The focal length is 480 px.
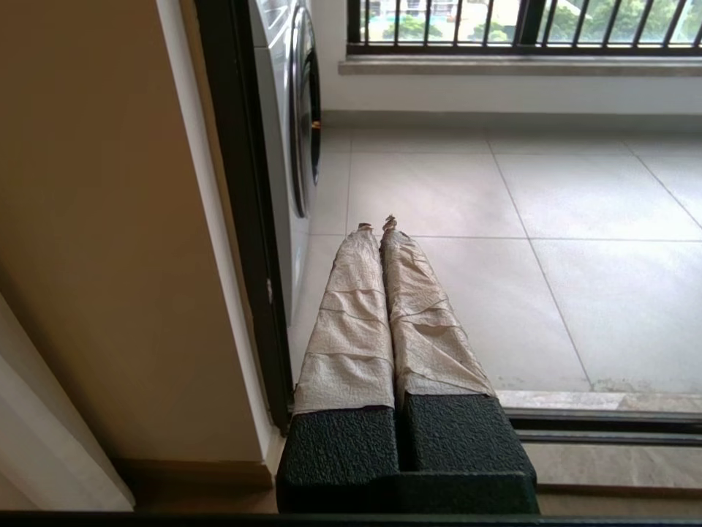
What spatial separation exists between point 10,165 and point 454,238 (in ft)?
5.14

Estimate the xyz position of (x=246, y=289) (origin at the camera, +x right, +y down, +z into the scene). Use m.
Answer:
(-0.127, 0.031, 0.571)

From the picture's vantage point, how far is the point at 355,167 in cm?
220.5

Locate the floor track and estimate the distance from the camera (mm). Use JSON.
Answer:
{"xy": [613, 424], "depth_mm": 1027}

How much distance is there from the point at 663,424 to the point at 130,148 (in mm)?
1125

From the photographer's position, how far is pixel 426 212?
191.8 cm

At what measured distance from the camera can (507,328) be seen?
1.40 metres

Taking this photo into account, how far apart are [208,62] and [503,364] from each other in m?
1.14

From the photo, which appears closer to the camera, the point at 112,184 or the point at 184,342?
the point at 112,184

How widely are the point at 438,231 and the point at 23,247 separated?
1.55 metres

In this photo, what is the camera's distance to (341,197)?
201.4 cm

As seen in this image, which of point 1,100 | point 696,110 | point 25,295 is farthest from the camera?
point 696,110

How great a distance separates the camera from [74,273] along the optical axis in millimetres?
405

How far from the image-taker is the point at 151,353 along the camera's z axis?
19.37 inches

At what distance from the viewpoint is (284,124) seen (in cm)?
73.1

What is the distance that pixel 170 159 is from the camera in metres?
0.37

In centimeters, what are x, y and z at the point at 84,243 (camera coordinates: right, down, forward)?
(-22.4, -1.7, 39.0)

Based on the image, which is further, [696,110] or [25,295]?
[696,110]
